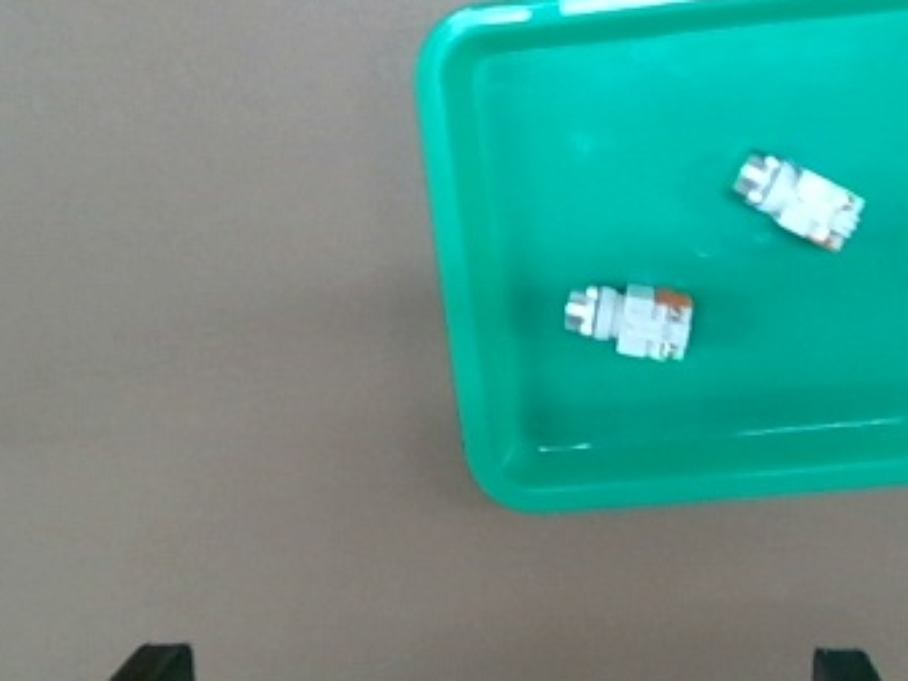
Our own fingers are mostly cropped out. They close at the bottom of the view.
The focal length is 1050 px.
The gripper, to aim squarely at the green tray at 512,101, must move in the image up.
